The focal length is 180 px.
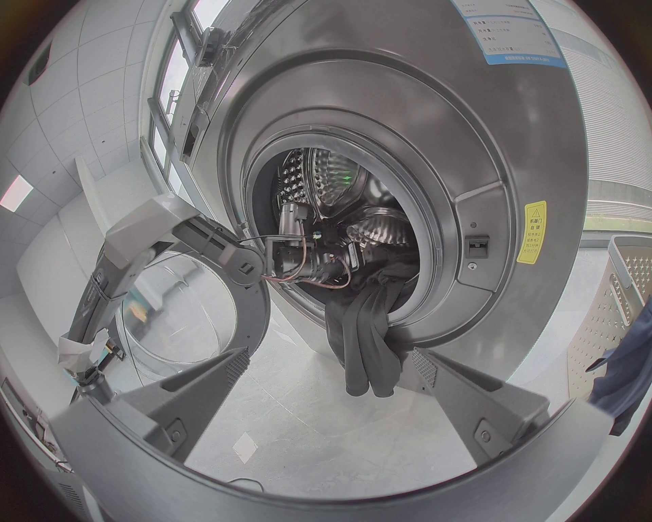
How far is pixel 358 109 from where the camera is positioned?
0.116 metres

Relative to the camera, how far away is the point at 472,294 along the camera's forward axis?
0.505 ft

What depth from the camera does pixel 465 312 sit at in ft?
0.563

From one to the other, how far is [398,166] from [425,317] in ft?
0.633

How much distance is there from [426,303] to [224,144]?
0.364 metres

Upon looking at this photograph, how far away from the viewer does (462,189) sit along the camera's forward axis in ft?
0.363

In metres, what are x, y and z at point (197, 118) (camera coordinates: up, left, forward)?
(0.225, 0.206, 0.192)

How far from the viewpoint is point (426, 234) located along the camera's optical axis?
14.6cm

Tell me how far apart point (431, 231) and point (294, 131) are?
0.164 meters

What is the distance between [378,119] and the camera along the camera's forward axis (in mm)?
115

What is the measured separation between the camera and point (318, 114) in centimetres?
13.5

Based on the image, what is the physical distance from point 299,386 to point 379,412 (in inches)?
9.61

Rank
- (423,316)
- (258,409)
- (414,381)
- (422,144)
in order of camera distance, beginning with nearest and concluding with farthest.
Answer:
(422,144) → (423,316) → (414,381) → (258,409)

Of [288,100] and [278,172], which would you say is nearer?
[288,100]

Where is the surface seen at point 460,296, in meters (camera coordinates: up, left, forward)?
(-0.040, -0.149, 0.165)

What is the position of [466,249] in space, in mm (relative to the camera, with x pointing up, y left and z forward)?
(10, -127, 134)

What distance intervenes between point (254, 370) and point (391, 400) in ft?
1.554

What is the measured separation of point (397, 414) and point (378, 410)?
4.8 centimetres

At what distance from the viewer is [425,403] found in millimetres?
316

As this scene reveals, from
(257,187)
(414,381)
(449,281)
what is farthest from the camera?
(414,381)

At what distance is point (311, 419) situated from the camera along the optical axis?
364 millimetres

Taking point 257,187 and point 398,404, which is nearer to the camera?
point 257,187

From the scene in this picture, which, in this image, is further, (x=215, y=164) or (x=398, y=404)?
(x=398, y=404)
